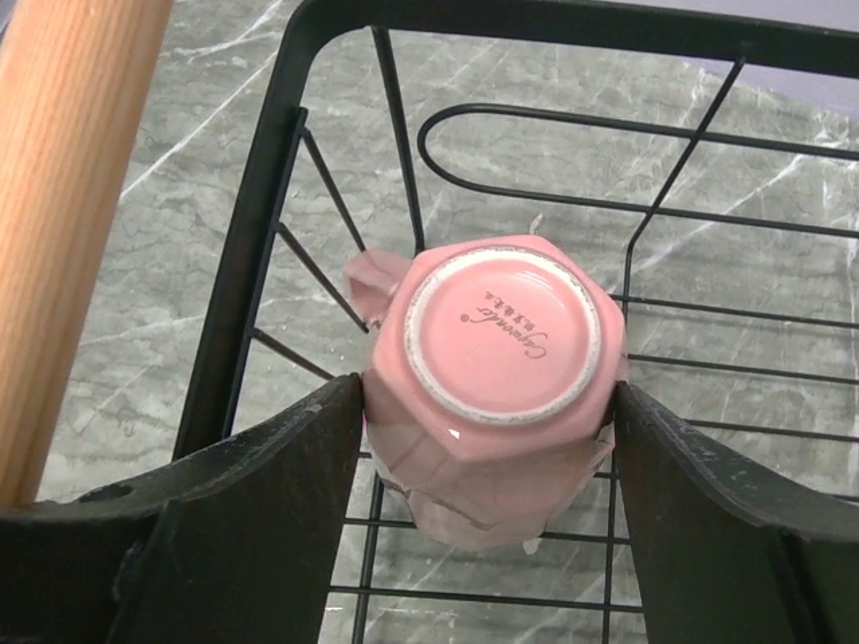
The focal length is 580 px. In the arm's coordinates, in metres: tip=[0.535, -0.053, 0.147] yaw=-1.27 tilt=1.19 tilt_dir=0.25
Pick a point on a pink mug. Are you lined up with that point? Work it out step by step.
Pink mug: pixel (497, 361)
Spot straight below the gripper: (490, 393)
Error right in the picture ≈ 0.000 m
Error up in the picture ≈ 0.002 m
Picture right, in the arm's axes = (cos(yaw), sin(yaw)) = (cos(-1.27), sin(-1.27)) = (0.296, -0.955)
Picture up, in the arm's axes = (-sin(yaw), cos(yaw)) = (0.955, 0.296)
Move = error right × picture right + error up × picture up = 0.000 × (0.296, -0.955) + 0.002 × (0.955, 0.296) = (0.002, 0.001) m
New position = tip + move = (0.535, -0.053) + (0.002, 0.001) = (0.537, -0.052) m
Distance to move = √(0.002² + 0.001²) = 0.002 m
Lined up (within 0.02 m)? 0.002 < 0.02, so yes
